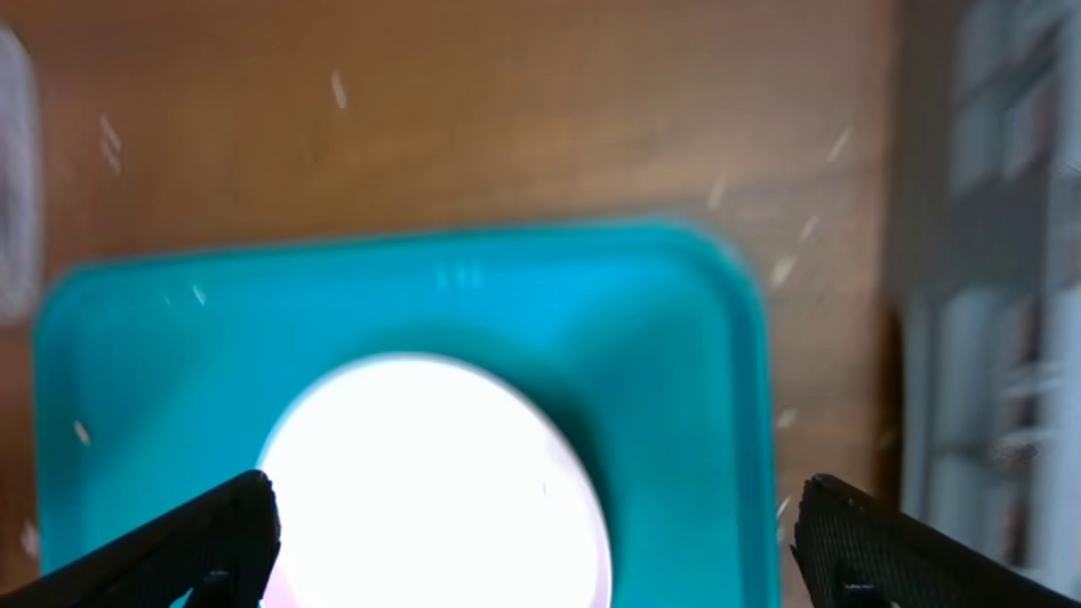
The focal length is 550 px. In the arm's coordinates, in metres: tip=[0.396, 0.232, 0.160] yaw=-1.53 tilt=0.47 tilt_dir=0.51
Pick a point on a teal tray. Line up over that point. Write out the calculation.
Teal tray: at (605, 313)
Going straight down, the gripper lands at: (616, 373)
Gap right in the image ≈ -0.006 m
Gap up in the image ≈ 0.027 m
Image right, in the arm's axes = (cos(yaw), sin(yaw)) = (cos(-1.53), sin(-1.53)) = (0.041, -0.999)
Image up, in the arm's axes = (-sin(yaw), cos(yaw)) = (0.999, 0.041)
Move = gap right × image right + gap up × image up = -0.006 × (0.041, -0.999) + 0.027 × (0.999, 0.041) = (0.027, 0.007) m
New position = tip + move = (0.396, 0.232) + (0.027, 0.007) = (0.423, 0.239) m
Length of the move = √(0.027² + 0.007²) = 0.028 m
Lined up to begin with (within 0.02 m)? 0.028 ≥ 0.02, so no
